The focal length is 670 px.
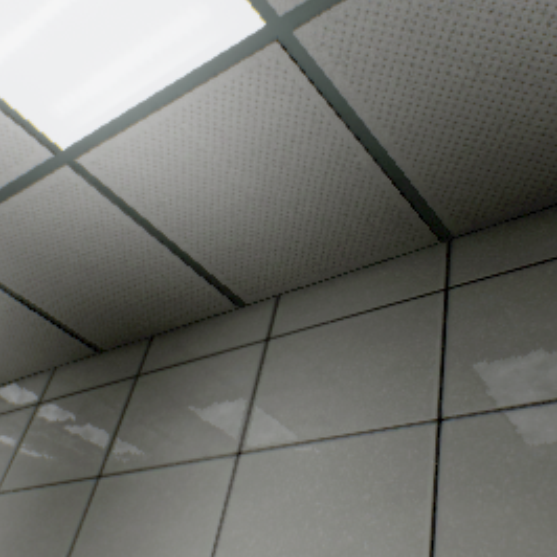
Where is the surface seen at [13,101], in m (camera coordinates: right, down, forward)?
(-0.87, -0.59, 2.27)

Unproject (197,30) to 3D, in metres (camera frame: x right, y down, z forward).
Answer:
(-0.22, -0.71, 1.90)

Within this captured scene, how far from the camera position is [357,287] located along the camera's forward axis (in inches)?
101

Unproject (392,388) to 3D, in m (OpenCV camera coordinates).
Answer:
(0.38, 0.35, 2.16)

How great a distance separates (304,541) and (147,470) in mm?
930

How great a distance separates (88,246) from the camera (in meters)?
2.84

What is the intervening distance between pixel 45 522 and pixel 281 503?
134cm

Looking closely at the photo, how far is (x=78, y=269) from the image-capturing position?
299 cm

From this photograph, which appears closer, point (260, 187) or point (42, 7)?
point (42, 7)

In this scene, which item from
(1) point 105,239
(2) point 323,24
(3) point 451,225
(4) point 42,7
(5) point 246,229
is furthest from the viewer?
(1) point 105,239

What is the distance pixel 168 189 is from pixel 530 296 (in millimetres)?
1310

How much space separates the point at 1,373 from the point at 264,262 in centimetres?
213

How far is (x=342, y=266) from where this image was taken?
2.61 m

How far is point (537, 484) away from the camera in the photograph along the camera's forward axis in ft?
5.45

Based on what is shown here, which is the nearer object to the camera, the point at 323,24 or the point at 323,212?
the point at 323,24

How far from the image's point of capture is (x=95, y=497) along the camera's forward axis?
9.43 feet

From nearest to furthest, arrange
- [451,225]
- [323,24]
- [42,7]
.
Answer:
[323,24] < [42,7] < [451,225]

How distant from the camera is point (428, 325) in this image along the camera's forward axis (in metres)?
2.21

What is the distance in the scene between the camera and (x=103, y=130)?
2.31 metres

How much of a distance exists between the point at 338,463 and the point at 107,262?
4.48 feet

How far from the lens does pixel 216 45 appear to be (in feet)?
6.31

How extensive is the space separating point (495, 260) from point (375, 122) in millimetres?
618
